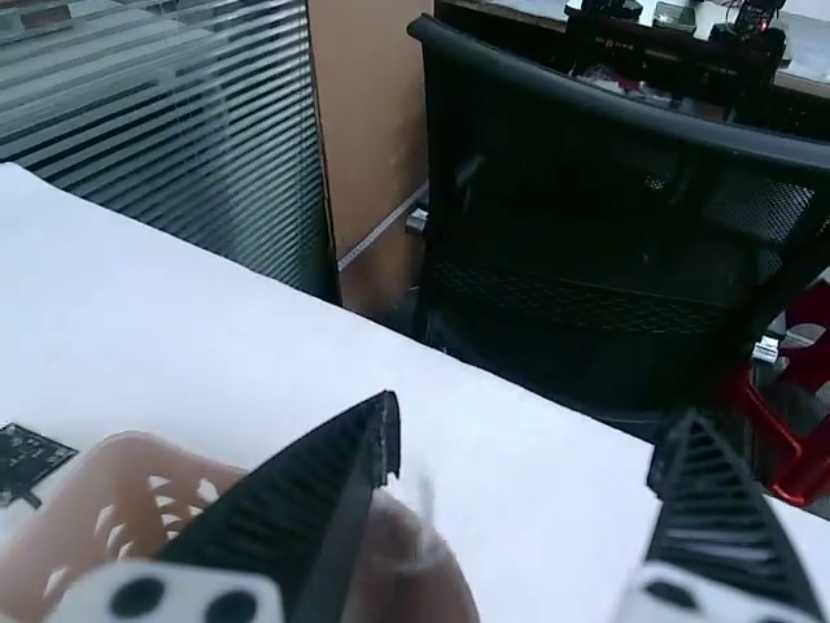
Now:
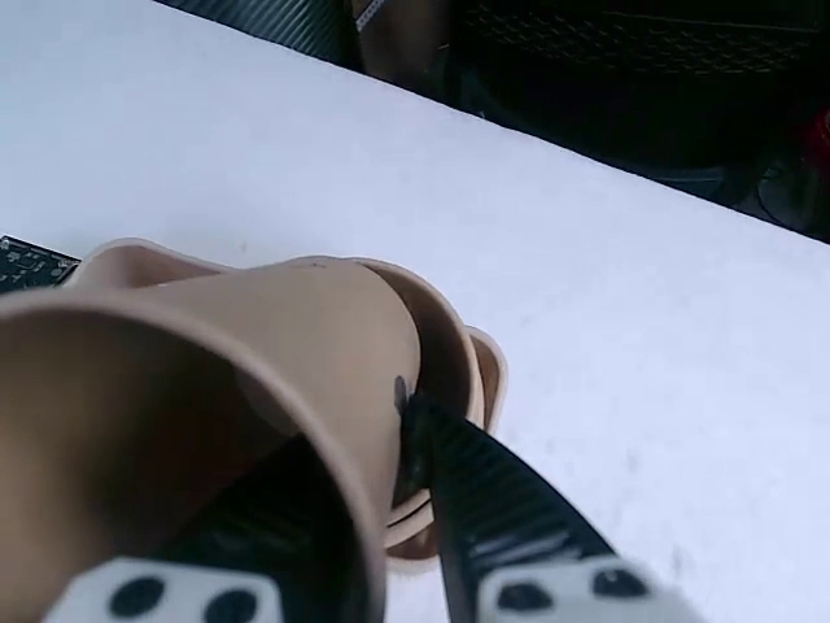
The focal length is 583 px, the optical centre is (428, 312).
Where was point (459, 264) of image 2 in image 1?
[418, 482]
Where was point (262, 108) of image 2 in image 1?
[252, 331]
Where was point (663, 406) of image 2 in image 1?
out of view
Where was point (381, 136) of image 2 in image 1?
[356, 362]
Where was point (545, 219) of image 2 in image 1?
[498, 446]
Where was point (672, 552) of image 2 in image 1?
out of view
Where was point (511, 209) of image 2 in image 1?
[468, 434]
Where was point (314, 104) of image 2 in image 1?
[299, 331]
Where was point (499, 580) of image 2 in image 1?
on the gripper
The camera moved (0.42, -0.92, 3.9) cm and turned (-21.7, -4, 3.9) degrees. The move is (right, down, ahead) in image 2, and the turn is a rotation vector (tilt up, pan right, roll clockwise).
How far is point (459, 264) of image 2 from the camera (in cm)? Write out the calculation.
Same point in image 1: (418, 482)
Lens distortion: small
With the camera's turn undone = (418, 482) rotated by (21.7, 4, -3.9) degrees = (463, 256)
Shift in y = 256 − 264 = -8 px, too small to triangulate
Depth by eye ≈ 37.6 cm
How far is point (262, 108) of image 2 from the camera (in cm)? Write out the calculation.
Same point in image 1: (252, 331)
Lens distortion: small
With the camera's turn undone = (252, 331) rotated by (21.7, 4, -3.9) degrees = (281, 115)
Shift in x = 281 − 262 = 19 px
Pixels from centre = 281 − 428 = -147 px
Depth = (focal length × move right − pixels from centre × move ahead) ÷ shift = (583 × 0.42 − (-147) × 3.9) ÷ 19 = (244.86 − (-573.3)) ÷ 19 = 818.16 ÷ 19 = 43.1 cm
